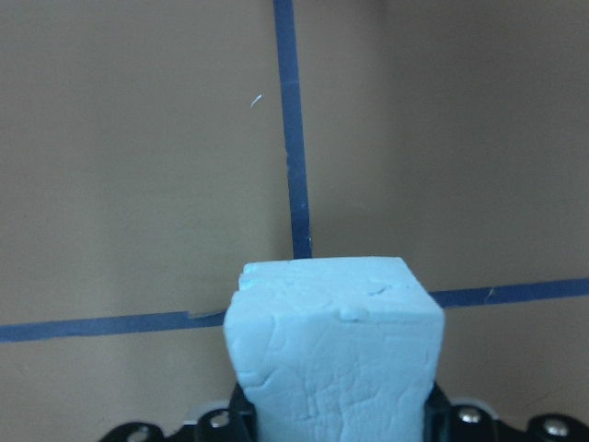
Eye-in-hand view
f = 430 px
> So how far away from us is the point at (x=155, y=173) in this picture? Give it in centimeters. Digits only.
22.4
> is the point at (x=475, y=159) further away than 54 centimetres from cam
nope
> So how far away from us is the point at (x=577, y=313) in this picture? Give it in centimeters. Digits only.
23.3
> Say the depth of the point at (x=102, y=419). Give it in centimeters. Digits only.
23.8
